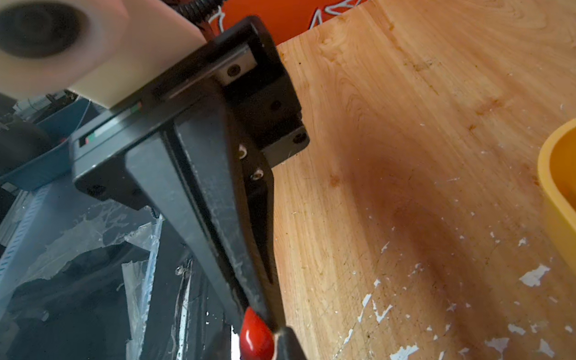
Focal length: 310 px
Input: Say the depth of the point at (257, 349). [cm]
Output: Roughly 9.4 cm from the viewpoint.
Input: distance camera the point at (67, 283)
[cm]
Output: Looks like 41.5 cm.
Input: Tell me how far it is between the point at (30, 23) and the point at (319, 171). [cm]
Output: Looks like 32.8 cm.
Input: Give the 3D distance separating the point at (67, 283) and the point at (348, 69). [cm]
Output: Somewhere around 50.7 cm.
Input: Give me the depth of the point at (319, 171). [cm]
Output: That's 37.2 cm.
